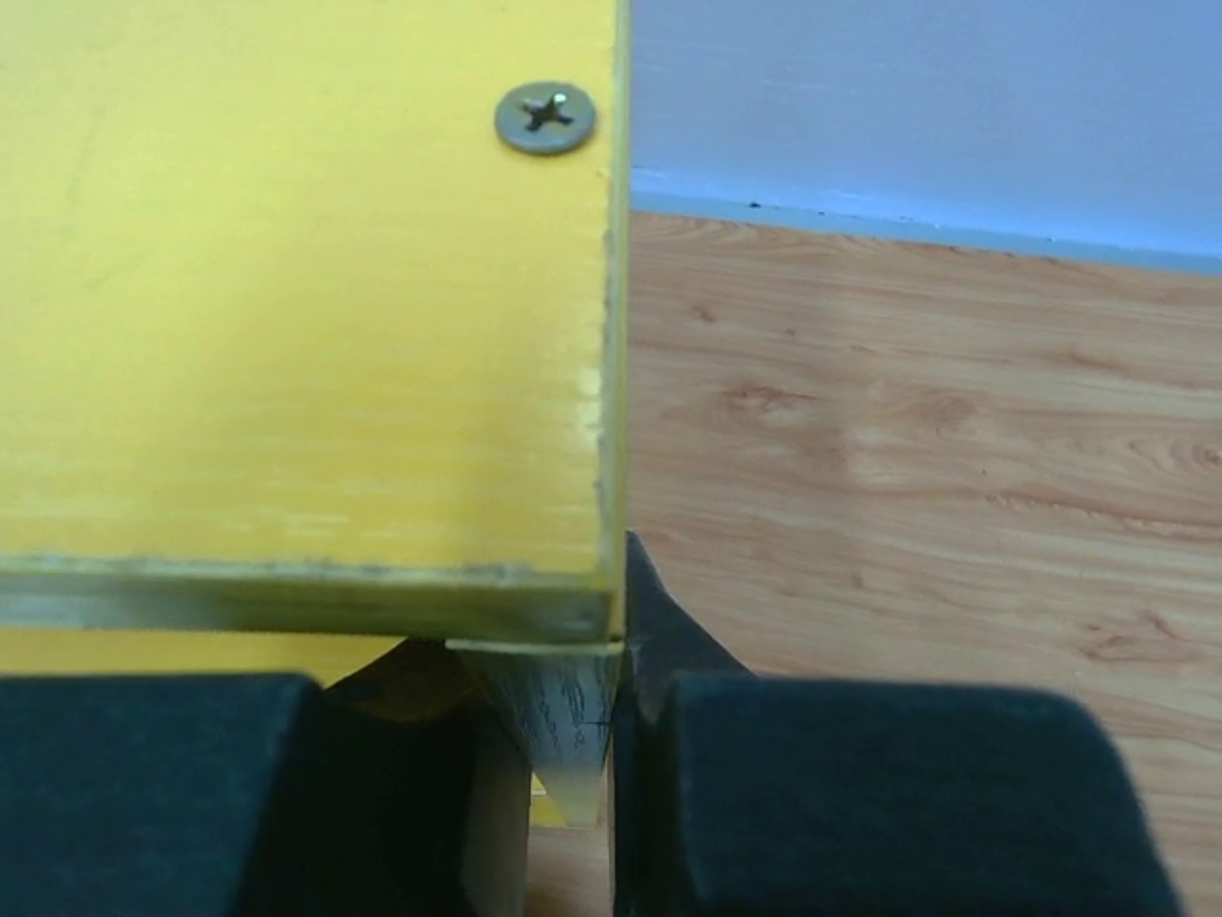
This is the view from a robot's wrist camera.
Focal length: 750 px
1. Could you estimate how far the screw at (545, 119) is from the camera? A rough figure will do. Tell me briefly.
From the lens, the screw at (545, 119) is about 0.09 metres away.
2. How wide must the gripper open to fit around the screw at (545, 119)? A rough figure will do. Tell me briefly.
In reality, the screw at (545, 119) is 0.01 metres wide.
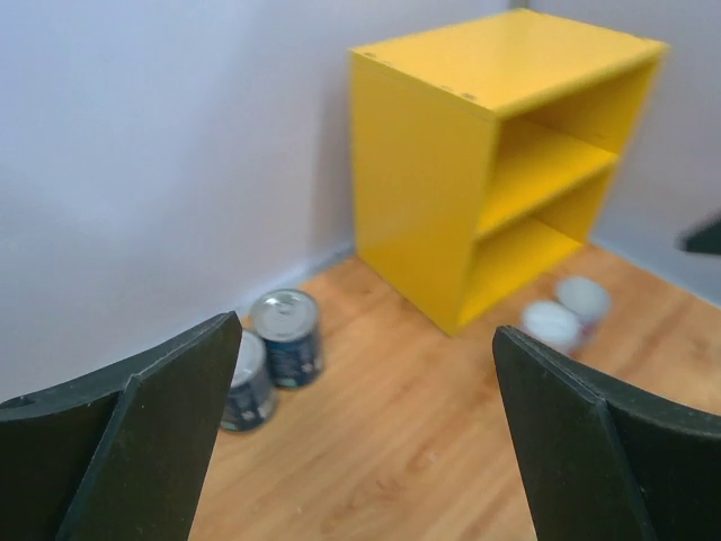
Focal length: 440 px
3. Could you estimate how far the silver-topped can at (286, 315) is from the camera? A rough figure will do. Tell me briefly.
From the lens, the silver-topped can at (286, 315) is about 0.55 metres away.
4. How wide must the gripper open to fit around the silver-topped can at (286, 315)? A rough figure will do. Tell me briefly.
In reality, the silver-topped can at (286, 315) is 0.07 metres wide.
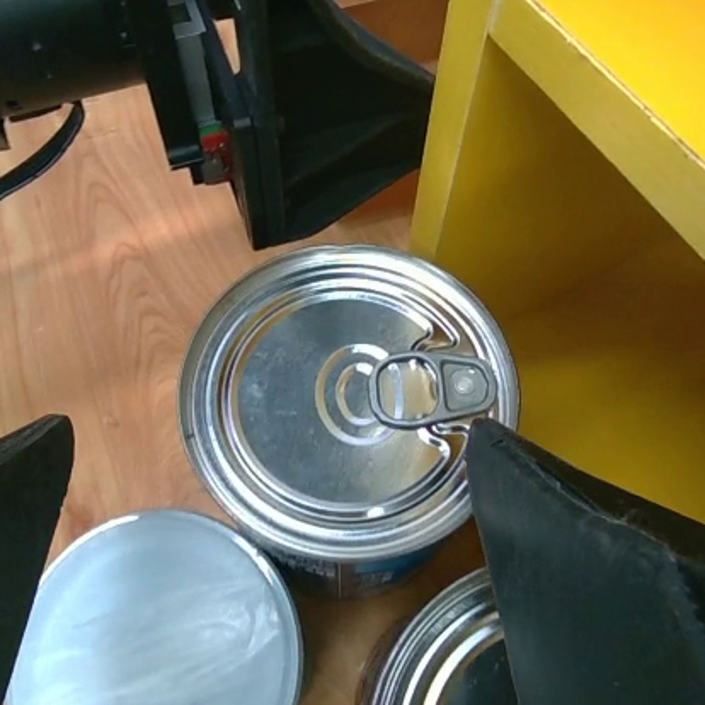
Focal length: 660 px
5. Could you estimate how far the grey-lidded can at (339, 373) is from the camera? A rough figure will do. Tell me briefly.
From the lens, the grey-lidded can at (339, 373) is about 0.17 metres away.
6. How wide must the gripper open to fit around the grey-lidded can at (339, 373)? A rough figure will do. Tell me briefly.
In reality, the grey-lidded can at (339, 373) is 0.08 metres wide.
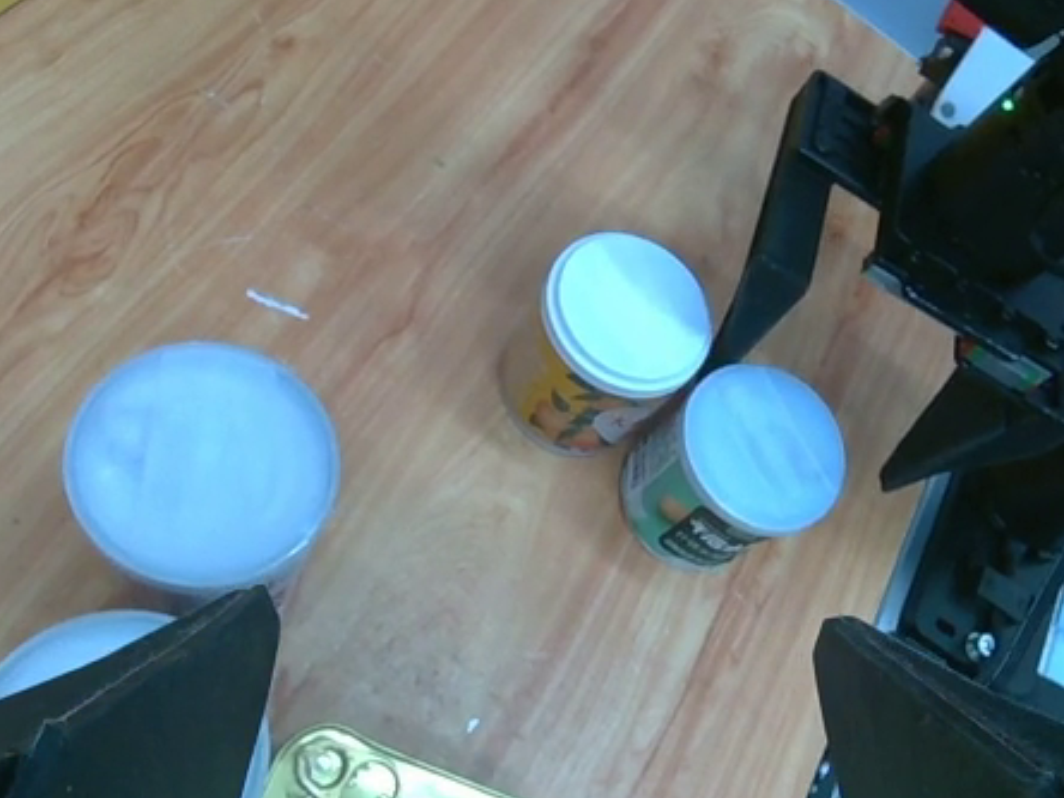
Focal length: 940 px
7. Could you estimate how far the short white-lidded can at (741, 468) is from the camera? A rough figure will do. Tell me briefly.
From the lens, the short white-lidded can at (741, 468) is about 0.34 metres away.
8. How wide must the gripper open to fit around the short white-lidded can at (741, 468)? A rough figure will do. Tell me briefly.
In reality, the short white-lidded can at (741, 468) is 0.06 metres wide.
